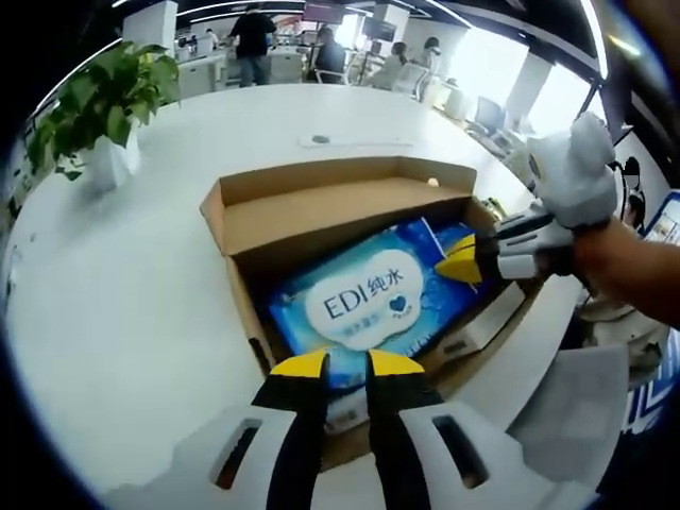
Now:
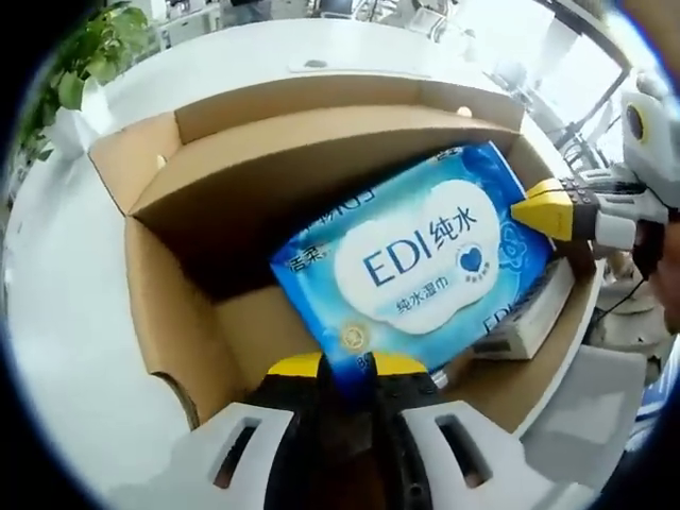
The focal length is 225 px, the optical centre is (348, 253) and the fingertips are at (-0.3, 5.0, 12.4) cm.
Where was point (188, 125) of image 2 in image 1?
[231, 192]
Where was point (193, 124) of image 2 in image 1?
[235, 192]
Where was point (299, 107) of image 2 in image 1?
[312, 185]
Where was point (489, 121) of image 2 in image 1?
[448, 189]
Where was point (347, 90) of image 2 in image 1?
[343, 171]
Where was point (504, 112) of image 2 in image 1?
[460, 180]
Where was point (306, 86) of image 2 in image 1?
[313, 169]
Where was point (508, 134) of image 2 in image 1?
[460, 198]
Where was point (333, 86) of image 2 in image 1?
[331, 168]
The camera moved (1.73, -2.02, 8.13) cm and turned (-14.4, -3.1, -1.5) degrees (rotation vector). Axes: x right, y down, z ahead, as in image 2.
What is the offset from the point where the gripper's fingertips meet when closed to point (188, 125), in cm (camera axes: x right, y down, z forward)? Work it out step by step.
Same point in image 1: (231, 192)
Lens distortion: too large to triangulate
Depth by eye ≈ 14.7 cm
Right of the camera ≈ -15.3 cm
Down from the camera ≈ -12.1 cm
From the fingertips = (right, down, depth) - fingertips = (-15.3, -12.1, 14.7) - (-0.3, 5.0, 12.4) = (-15.0, -17.1, 2.3) cm
Is that point where the fingertips would close? no
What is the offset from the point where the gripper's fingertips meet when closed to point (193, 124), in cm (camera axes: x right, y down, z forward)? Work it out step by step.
Same point in image 1: (235, 192)
Lens distortion: too large to triangulate
Depth by eye ≈ 15.0 cm
Right of the camera ≈ -14.8 cm
Down from the camera ≈ -12.3 cm
From the fingertips = (right, down, depth) - fingertips = (-14.8, -12.3, 15.0) - (-0.3, 5.0, 12.4) = (-14.5, -17.3, 2.6) cm
Is that point where the fingertips would close? no
